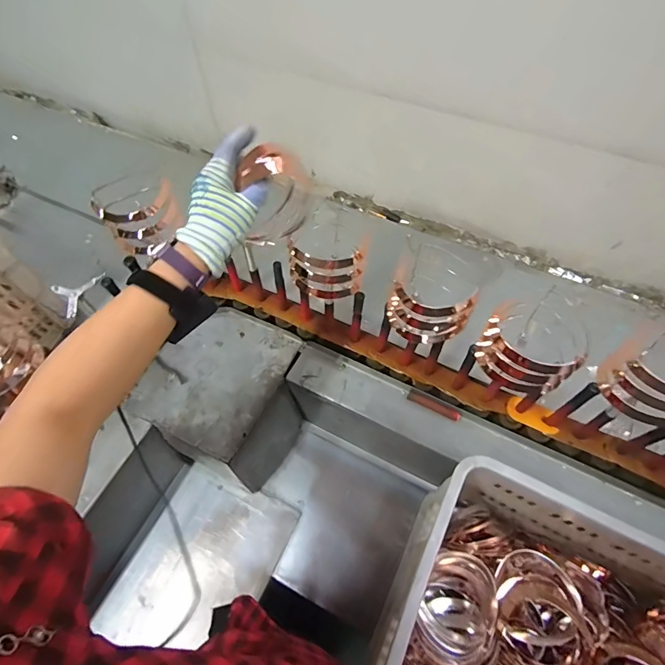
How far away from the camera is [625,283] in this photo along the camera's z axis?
840 millimetres

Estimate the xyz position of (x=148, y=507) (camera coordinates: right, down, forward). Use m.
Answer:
(-0.354, 0.337, 0.766)

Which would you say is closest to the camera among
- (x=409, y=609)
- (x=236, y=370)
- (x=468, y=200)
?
(x=409, y=609)

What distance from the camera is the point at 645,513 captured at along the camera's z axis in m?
0.623

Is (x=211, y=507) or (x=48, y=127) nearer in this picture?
(x=211, y=507)

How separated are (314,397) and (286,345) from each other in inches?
4.69

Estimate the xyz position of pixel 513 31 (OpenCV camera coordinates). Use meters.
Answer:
(0.305, -0.505, 0.673)

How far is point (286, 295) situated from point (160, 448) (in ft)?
1.206

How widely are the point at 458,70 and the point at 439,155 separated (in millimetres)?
153

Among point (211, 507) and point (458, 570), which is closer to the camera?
point (458, 570)

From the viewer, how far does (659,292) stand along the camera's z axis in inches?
31.81

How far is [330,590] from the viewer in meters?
0.726

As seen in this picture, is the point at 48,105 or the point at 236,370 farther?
the point at 48,105

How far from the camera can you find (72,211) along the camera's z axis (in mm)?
959

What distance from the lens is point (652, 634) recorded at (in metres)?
0.574

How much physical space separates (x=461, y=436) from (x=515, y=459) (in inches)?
3.54

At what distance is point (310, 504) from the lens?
791 mm

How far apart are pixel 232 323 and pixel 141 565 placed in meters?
0.483

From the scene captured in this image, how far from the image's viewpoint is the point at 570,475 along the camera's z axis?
2.088ft

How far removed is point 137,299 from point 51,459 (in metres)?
0.157

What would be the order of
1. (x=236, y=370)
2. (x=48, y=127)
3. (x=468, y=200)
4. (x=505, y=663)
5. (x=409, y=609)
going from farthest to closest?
1. (x=48, y=127)
2. (x=468, y=200)
3. (x=236, y=370)
4. (x=505, y=663)
5. (x=409, y=609)

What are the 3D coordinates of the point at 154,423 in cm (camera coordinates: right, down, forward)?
(-31.2, 16.0, 69.8)

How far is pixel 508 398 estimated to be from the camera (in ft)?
2.268
